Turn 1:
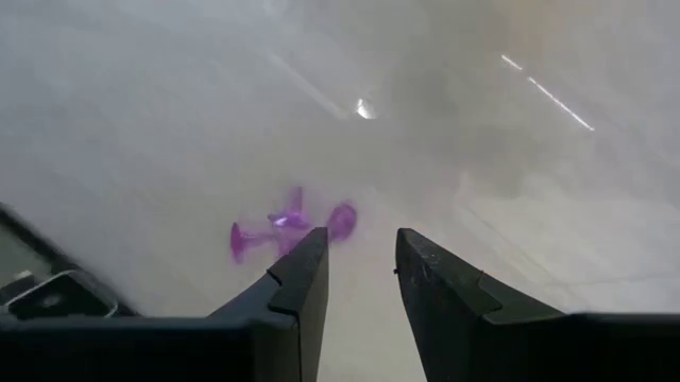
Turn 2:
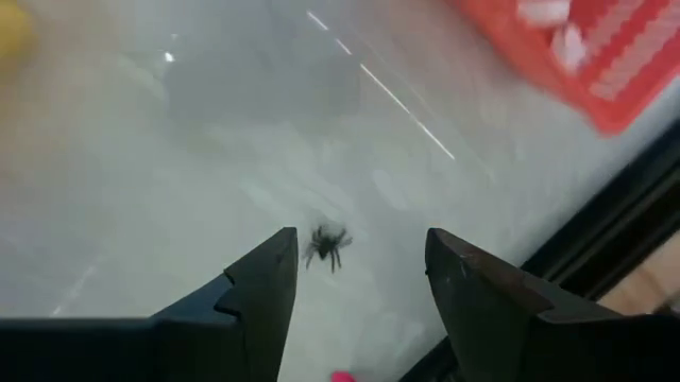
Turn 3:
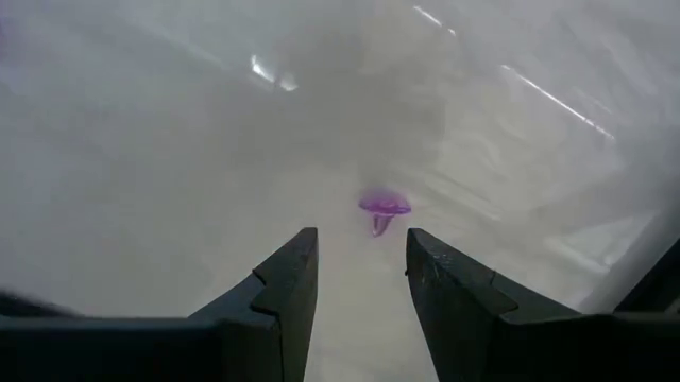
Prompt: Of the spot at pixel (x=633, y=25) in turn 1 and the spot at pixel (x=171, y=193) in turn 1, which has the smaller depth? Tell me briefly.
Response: The nearer one is the spot at pixel (x=633, y=25) in turn 1.

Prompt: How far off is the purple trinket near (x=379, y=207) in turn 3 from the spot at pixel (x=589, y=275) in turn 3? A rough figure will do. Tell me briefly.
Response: About 128mm apart.

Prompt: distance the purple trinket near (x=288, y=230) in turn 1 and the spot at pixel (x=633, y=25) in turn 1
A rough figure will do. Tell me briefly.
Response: I'd say 182mm.

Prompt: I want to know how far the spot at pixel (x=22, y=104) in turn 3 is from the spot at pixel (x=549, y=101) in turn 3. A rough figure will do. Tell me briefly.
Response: approx 229mm

